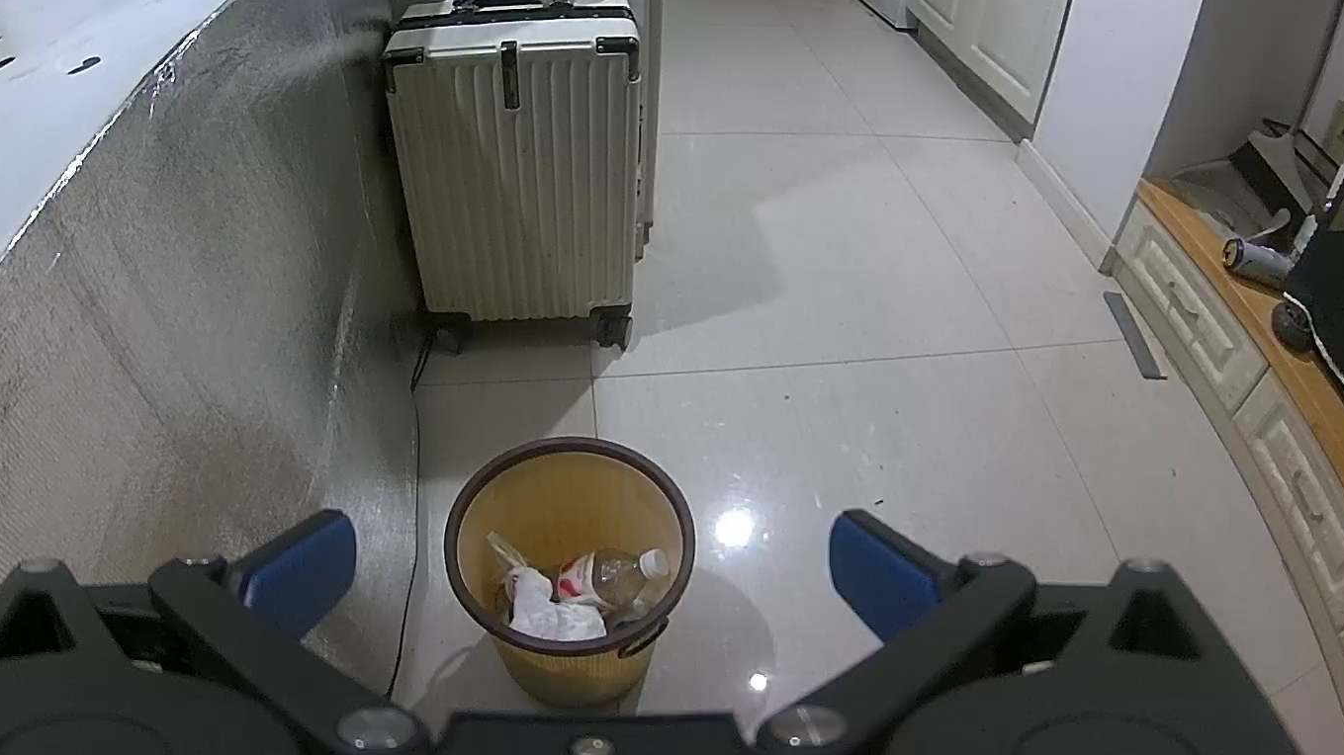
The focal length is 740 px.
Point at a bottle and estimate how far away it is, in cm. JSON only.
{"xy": [607, 579], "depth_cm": 77.5}
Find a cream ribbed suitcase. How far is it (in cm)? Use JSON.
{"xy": [513, 97], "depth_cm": 92.9}
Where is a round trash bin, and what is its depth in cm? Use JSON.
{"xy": [563, 498], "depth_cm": 81.5}
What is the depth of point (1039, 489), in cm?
100.2
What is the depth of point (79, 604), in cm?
6.5
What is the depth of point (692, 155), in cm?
170.5
